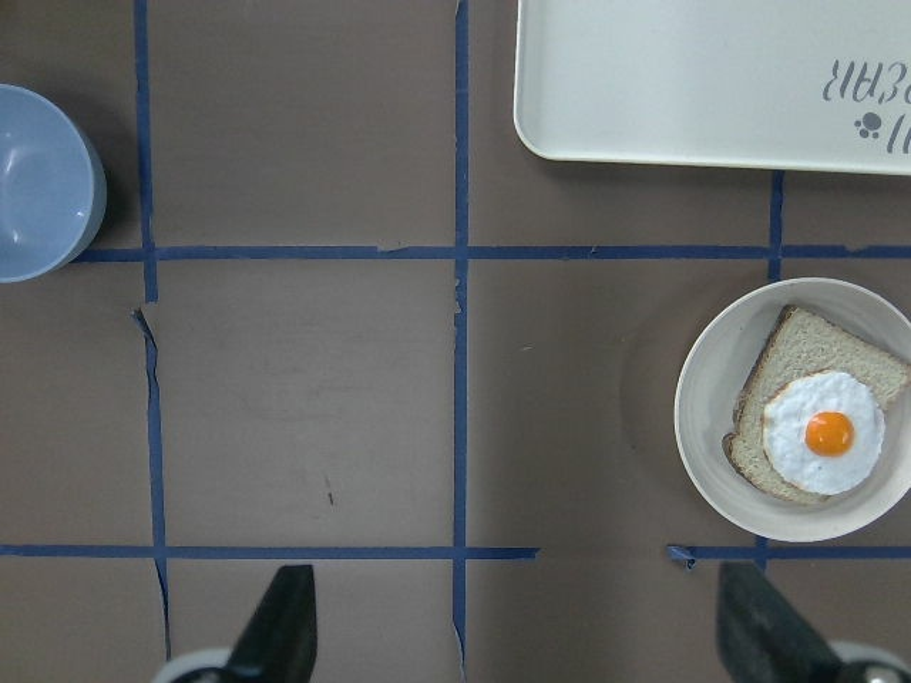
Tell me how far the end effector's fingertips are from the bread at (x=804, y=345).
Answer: 416mm.
